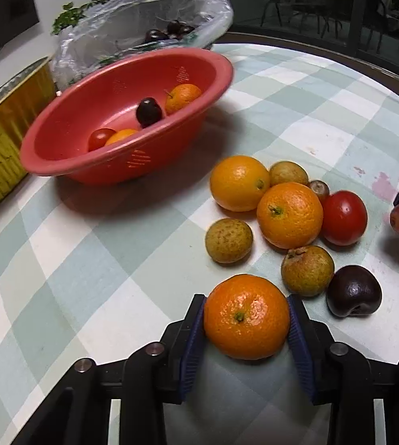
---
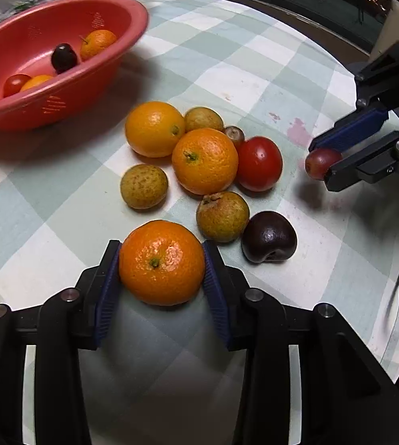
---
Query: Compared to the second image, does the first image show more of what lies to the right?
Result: no
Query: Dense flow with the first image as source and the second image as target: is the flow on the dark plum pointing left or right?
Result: left
